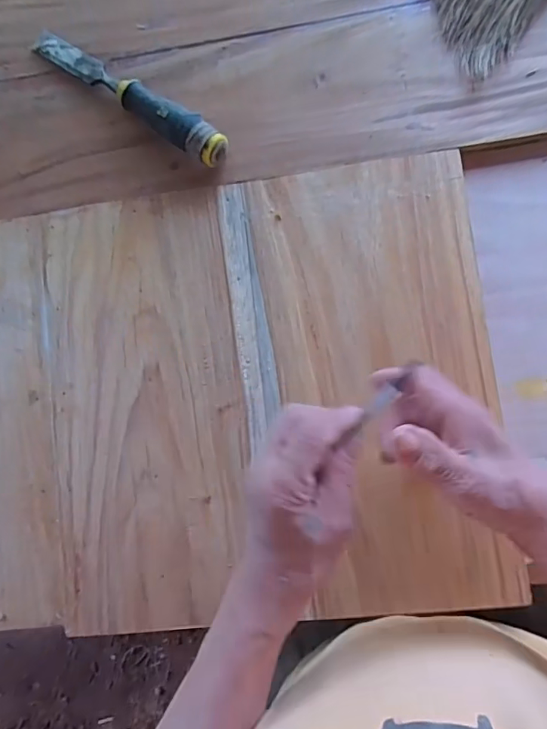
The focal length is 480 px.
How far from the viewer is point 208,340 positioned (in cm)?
46.5

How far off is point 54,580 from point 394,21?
0.64m

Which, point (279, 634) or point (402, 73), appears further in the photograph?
point (402, 73)

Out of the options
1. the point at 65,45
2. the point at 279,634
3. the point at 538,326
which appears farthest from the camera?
the point at 65,45

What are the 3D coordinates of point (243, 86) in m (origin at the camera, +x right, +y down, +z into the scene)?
(-0.030, -0.283, 0.487)

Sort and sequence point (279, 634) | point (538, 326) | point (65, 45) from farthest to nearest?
point (65, 45) → point (538, 326) → point (279, 634)

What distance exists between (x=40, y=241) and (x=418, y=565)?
48.1 cm

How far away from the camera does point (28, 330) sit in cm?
48.6

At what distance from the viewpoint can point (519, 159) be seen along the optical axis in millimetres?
461

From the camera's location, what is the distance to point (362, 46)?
1.562 ft

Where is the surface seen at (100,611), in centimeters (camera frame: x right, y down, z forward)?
(-16.2, 23.1, 44.7)

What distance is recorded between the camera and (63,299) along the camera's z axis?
0.48 m

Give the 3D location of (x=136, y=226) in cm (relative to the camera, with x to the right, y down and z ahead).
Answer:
(-13.9, -13.9, 48.4)

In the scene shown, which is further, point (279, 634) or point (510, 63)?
point (510, 63)

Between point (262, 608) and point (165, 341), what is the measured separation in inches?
10.16

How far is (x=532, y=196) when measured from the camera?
0.46m

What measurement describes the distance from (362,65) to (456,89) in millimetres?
94

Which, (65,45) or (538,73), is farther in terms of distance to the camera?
(65,45)

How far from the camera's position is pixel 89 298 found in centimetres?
48.1

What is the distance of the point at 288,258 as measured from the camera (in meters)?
0.46

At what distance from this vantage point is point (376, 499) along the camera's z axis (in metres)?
0.44

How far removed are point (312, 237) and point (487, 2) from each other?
27.8 cm

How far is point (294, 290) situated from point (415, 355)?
0.13 metres
